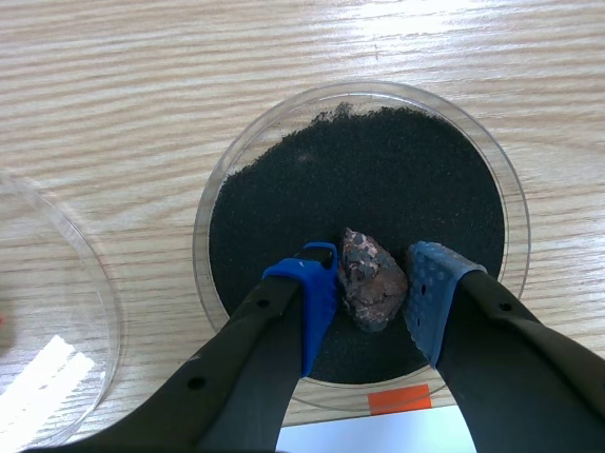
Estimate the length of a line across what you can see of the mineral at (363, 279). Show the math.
Real size ≈ 2.3 cm
Edge pixels: (338, 279), (407, 279)
Size in the image = 407 - 338 = 69 px
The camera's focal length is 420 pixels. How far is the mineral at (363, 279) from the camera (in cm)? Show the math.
Depth = focal length * real size / size in the image = 420 * 2.3 / 69 = 14.0 cm
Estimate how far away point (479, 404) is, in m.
0.106
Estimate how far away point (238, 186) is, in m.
0.117
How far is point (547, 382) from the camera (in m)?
0.080
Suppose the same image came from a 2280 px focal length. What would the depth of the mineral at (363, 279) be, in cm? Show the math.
Depth = focal length * real size / size in the image = 2280 * 2.3 / 69 = 76.0 cm
